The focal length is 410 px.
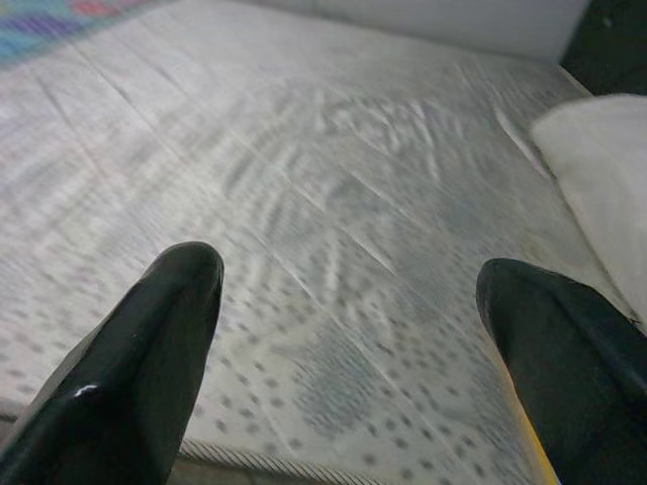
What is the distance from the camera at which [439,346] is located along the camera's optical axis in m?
0.378

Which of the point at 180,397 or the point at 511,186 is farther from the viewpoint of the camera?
the point at 511,186

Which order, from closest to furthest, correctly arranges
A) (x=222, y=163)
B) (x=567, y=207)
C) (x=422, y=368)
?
(x=422, y=368) < (x=222, y=163) < (x=567, y=207)

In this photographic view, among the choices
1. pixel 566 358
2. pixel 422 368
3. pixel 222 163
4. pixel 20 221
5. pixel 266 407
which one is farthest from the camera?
pixel 222 163

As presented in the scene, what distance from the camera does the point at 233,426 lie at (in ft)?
0.951

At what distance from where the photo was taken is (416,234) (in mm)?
504

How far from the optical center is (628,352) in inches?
2.43

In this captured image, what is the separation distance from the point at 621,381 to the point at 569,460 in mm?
20

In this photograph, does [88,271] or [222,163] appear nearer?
[88,271]

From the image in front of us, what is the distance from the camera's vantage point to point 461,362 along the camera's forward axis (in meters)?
0.369

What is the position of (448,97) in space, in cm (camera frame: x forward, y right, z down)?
(90.7, 26.8, -32.2)

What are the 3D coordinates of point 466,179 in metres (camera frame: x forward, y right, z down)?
(0.644, 0.218, -0.099)

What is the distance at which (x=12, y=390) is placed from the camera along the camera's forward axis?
28.3cm

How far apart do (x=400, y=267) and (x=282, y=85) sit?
0.501 m

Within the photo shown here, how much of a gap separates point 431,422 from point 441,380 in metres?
0.042

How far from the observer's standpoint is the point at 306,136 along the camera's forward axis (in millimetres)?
643

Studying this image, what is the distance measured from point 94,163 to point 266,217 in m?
0.229

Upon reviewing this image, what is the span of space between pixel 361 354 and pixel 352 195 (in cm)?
24.6

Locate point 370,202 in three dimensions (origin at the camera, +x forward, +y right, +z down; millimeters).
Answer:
(537, 56, -52)

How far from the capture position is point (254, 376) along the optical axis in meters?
0.321

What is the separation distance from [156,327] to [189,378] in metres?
0.020

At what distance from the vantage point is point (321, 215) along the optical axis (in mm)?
496

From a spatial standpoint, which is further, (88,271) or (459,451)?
(88,271)
